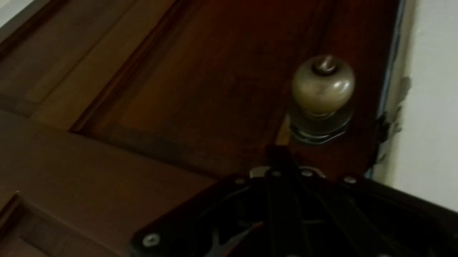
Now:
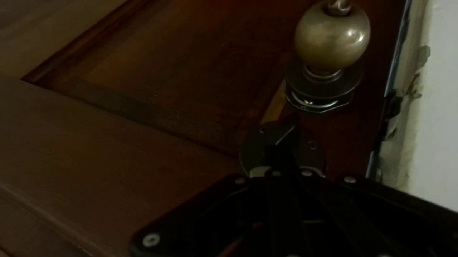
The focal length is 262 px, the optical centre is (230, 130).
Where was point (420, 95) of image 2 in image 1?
[401, 129]
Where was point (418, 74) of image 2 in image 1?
[400, 107]
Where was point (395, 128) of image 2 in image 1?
[384, 154]
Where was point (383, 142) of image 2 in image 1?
[375, 166]
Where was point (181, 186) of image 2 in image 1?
hidden
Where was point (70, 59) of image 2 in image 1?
[104, 105]
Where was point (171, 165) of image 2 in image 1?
hidden
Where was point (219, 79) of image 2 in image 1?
[233, 113]
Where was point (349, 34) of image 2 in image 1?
[335, 86]
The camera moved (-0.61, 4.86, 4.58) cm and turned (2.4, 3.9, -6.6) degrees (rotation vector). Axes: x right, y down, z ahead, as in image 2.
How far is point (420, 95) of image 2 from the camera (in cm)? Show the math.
Same point in image 1: (401, 129)
Lens distortion: small
Corrected for the turn = (401, 129) rotated by (-2.4, -3.9, 6.6) degrees = (375, 158)
Shift in y = 158 - 95 = 63 px
Pixels from centre = 158 - 130 = 28 px
Depth = (focal length × move down - pixels from centre × move ahead) / shift = (262 × 4.86 - 28 × 4.58) / 63 = (1273.32 - 128.24) / 63 = 1145.08 / 63 = 18.2 cm
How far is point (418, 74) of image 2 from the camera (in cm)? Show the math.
Same point in image 1: (400, 107)
Lens distortion: small
Corrected for the turn = (400, 107) rotated by (-2.4, -3.9, 6.6) degrees = (376, 137)
Shift in y = 137 - 74 = 63 px
Pixels from centre = 137 - 130 = 7 px
Depth = (focal length × move down - pixels from centre × move ahead) / shift = (262 × 4.86 - 7 × 4.58) / 63 = (1273.32 - 32.06) / 63 = 1241.26 / 63 = 19.7 cm
